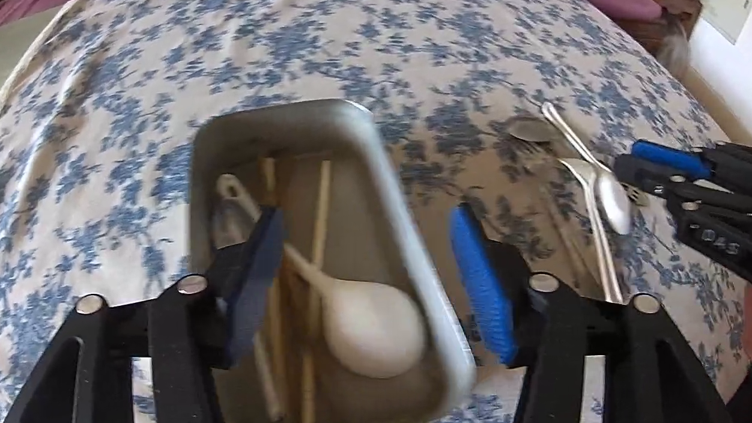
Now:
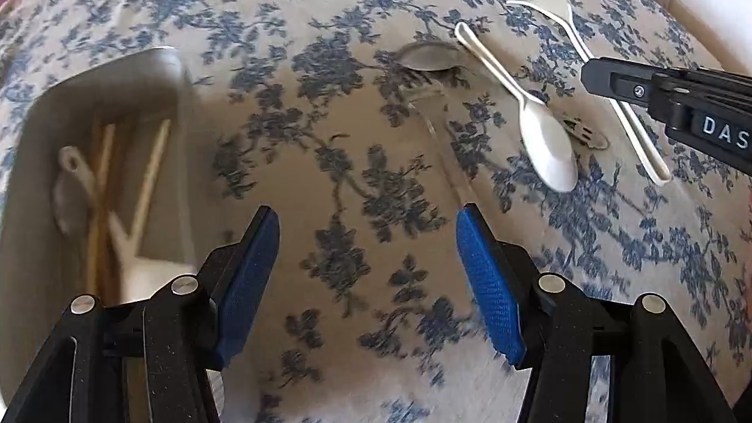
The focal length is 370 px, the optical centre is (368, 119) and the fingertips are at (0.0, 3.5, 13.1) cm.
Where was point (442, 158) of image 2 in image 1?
[548, 208]
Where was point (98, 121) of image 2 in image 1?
[261, 155]
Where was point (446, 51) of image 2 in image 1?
[542, 126]
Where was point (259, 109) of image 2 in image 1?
[407, 159]
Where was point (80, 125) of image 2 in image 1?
[230, 155]
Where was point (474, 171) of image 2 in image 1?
[567, 217]
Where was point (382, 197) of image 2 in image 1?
[511, 234]
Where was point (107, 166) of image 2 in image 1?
[272, 198]
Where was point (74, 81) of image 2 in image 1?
[245, 115]
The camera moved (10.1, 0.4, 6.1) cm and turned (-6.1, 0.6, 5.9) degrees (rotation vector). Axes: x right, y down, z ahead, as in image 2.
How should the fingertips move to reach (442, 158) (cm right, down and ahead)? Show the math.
Same point in image 1: (548, 208)
Lens distortion: too large to triangulate
Estimated depth ≈ 20.9 cm
Right of the camera = (x - centre x) · depth / focal length = (442 - 368) · 20.9 / 370 = 4.2 cm
Down from the camera = (y - centre y) · depth / focal length = (158 - 119) · 20.9 / 370 = 2.2 cm
From the fingertips = (right, down, depth) - fingertips = (4.2, 2.2, 20.9) - (0.0, 3.5, 13.1) = (4.2, -1.3, 7.8) cm
Would closing now pinch that exact spot? no
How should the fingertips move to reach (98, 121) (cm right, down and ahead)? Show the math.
Same point in image 1: (261, 155)
Lens distortion: too large to triangulate
Estimated depth ≈ 20.6 cm
Right of the camera ≈ -18.7 cm
Down from the camera ≈ 0.1 cm
From the fingertips = (right, down, depth) - fingertips = (-18.7, 0.1, 20.6) - (0.0, 3.5, 13.1) = (-18.7, -3.4, 7.5) cm
Would closing now pinch that exact spot? no
